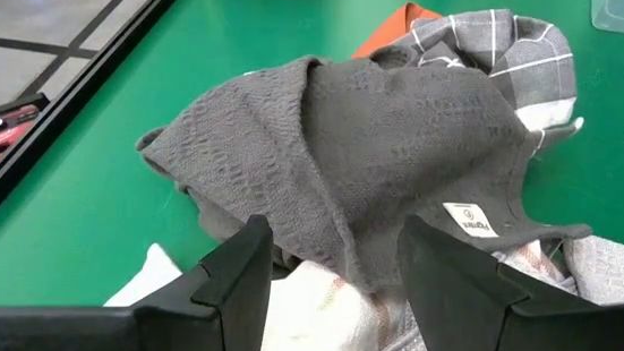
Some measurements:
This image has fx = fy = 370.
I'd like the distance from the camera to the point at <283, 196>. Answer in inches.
around 8.0 in
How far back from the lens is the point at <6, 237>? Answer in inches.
around 12.1 in
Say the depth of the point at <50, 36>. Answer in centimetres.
around 200.8 cm
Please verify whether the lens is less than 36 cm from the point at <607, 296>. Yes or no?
yes
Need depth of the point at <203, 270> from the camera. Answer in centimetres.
around 7.0 cm
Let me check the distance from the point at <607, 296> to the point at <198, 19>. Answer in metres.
around 0.503 m
